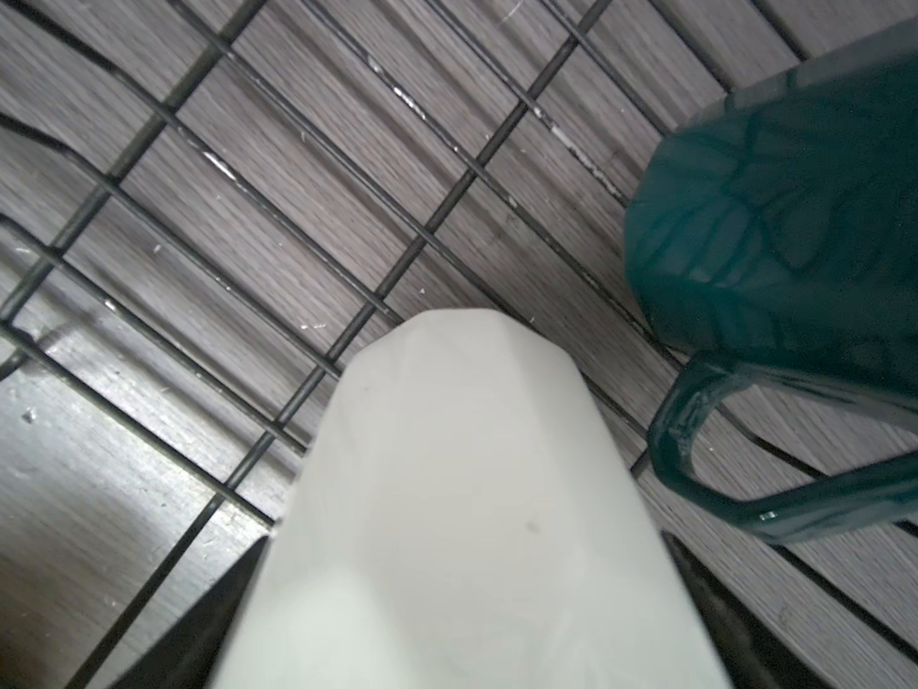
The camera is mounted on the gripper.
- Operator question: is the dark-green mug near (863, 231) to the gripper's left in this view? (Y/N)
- N.
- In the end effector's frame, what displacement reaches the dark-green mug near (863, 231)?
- Right: 6.8 cm, up: 6.6 cm, forward: 0.7 cm.
